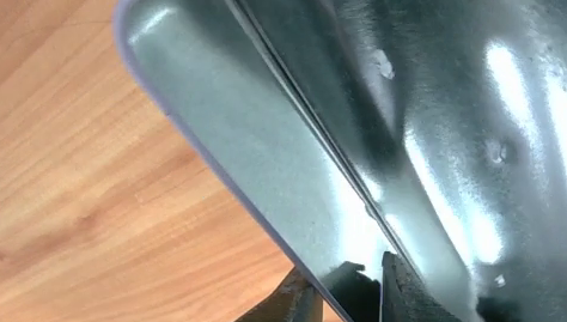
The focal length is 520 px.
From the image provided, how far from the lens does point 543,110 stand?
5.02 inches

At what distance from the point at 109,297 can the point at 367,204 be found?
0.441 feet

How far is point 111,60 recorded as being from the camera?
5.83 inches

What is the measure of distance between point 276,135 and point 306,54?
23 millimetres

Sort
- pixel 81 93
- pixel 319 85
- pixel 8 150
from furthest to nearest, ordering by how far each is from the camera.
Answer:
1. pixel 8 150
2. pixel 81 93
3. pixel 319 85

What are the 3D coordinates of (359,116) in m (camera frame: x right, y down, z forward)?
(0.021, -0.012, 0.141)

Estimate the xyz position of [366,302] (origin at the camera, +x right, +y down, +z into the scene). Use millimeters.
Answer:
(22, 38, 134)

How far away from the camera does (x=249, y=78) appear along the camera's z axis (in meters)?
0.12

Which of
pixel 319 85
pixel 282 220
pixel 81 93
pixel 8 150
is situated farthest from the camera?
pixel 8 150

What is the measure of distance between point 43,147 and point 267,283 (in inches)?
3.54

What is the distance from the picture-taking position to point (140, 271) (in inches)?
8.37

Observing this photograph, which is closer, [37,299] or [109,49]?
[109,49]

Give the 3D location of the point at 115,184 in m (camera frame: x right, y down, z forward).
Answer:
(-0.055, 0.008, 0.182)

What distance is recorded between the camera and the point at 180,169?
17.0 cm

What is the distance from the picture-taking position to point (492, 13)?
115 mm

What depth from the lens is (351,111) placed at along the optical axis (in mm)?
140

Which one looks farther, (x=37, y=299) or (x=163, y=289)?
(x=37, y=299)

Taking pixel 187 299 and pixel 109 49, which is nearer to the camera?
pixel 109 49

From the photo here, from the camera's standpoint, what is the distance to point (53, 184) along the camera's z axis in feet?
0.62

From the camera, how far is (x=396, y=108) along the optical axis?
0.14 meters

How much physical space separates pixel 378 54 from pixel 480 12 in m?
0.03

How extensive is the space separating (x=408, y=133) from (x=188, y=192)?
7.6cm

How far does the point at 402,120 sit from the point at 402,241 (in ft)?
0.14
